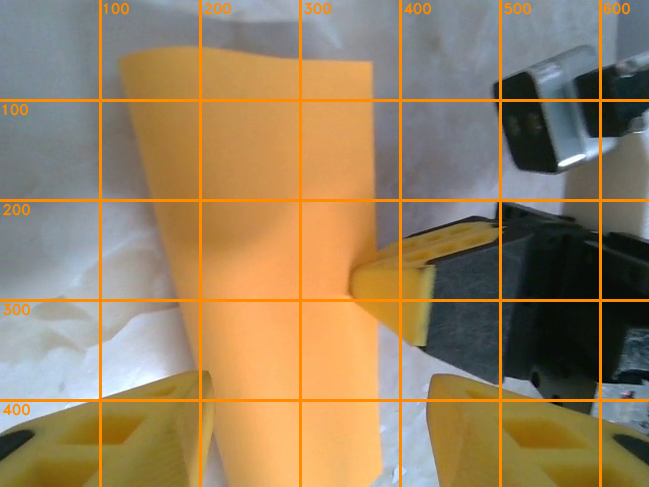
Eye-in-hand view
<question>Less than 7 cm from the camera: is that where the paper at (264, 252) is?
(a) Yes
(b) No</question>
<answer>b</answer>
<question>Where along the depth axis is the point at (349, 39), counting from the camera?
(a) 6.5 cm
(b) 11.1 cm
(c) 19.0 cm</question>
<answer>c</answer>
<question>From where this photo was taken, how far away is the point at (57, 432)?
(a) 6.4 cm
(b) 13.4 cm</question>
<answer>a</answer>
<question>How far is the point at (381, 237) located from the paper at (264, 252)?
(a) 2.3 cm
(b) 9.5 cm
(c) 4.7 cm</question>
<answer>b</answer>
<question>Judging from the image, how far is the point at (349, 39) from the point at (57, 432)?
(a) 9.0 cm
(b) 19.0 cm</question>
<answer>b</answer>
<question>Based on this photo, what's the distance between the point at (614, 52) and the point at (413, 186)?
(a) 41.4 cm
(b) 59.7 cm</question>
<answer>a</answer>
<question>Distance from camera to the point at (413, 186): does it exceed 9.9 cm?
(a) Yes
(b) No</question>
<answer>a</answer>
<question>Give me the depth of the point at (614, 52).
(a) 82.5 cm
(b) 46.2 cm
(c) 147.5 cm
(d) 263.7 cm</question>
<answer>b</answer>
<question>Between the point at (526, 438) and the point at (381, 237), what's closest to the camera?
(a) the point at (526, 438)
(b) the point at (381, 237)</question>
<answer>a</answer>
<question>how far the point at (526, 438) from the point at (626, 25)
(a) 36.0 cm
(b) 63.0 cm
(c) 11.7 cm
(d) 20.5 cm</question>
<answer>b</answer>
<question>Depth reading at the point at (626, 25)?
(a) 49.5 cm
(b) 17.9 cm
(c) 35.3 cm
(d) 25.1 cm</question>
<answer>a</answer>
